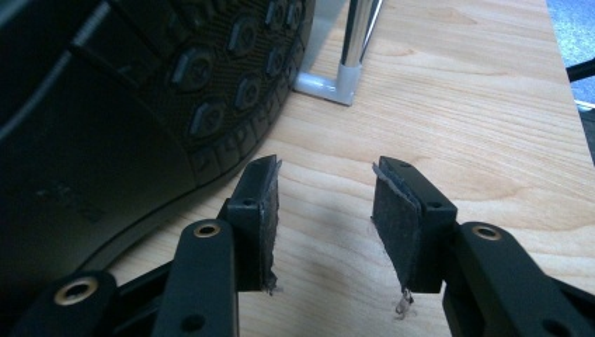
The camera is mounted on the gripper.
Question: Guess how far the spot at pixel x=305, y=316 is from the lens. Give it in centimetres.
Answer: 12.1 cm

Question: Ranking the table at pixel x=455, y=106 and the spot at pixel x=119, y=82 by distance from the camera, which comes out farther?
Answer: The table at pixel x=455, y=106

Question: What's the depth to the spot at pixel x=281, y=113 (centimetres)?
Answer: 18.2 cm

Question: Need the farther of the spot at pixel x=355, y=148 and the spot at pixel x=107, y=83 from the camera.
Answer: The spot at pixel x=355, y=148

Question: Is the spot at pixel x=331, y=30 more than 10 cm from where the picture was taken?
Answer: Yes

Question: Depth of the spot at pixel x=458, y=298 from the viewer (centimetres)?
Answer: 6.9 cm

